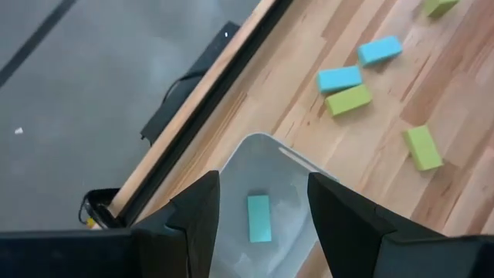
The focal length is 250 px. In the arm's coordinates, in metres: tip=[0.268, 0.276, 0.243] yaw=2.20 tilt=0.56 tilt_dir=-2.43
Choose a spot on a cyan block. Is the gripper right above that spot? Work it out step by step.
Cyan block: pixel (258, 201)
Spot straight below the gripper: (265, 191)
Error right in the picture ~ -0.011 m
Error up in the picture ~ -0.015 m
Picture right, in the arm's axes = (cos(yaw), sin(yaw)) = (cos(2.20), sin(2.20)) = (-0.589, 0.808)
Picture up, in the arm's axes = (-sin(yaw), cos(yaw)) = (-0.808, -0.589)
Move = error right * picture right + error up * picture up = -0.011 * (-0.589, 0.808) + (-0.015) * (-0.808, -0.589) = (0.019, 0.000) m
New position = tip + move = (0.268, 0.276) + (0.019, 0.000) = (0.287, 0.276) m
Length of the move = sqrt(0.019**2 + 0.000**2) = 0.019 m
Lined up (within 0.02 m)? 0.019 < 0.02, so yes
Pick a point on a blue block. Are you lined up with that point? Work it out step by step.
Blue block: pixel (383, 49)
Spot straight below the gripper: (265, 191)
Error right in the picture ~ 0.182 m
Error up in the picture ~ 0.210 m
Picture right, in the arm's axes = (cos(yaw), sin(yaw)) = (cos(2.20), sin(2.20)) = (-0.589, 0.808)
Picture up, in the arm's axes = (-sin(yaw), cos(yaw)) = (-0.808, -0.589)
Move = error right * picture right + error up * picture up = 0.182 * (-0.589, 0.808) + 0.210 * (-0.808, -0.589) = (-0.277, 0.023) m
New position = tip + move = (0.268, 0.276) + (-0.277, 0.023) = (-0.009, 0.299) m
Length of the move = sqrt((-0.277)**2 + 0.023**2) = 0.278 m
Lined up (within 0.02 m)? 0.278 >= 0.02, so no
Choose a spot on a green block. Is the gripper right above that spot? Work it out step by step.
Green block: pixel (428, 159)
Spot straight below the gripper: (265, 191)
Error right in the picture ~ 0.228 m
Error up in the picture ~ 0.042 m
Picture right, in the arm's axes = (cos(yaw), sin(yaw)) = (cos(2.20), sin(2.20)) = (-0.589, 0.808)
Picture up, in the arm's axes = (-sin(yaw), cos(yaw)) = (-0.808, -0.589)
Move = error right * picture right + error up * picture up = 0.228 * (-0.589, 0.808) + 0.042 * (-0.808, -0.589) = (-0.168, 0.159) m
New position = tip + move = (0.268, 0.276) + (-0.168, 0.159) = (0.100, 0.435) m
Length of the move = sqrt((-0.168)**2 + 0.159**2) = 0.231 m
Lined up (within 0.02 m)? 0.231 >= 0.02, so no
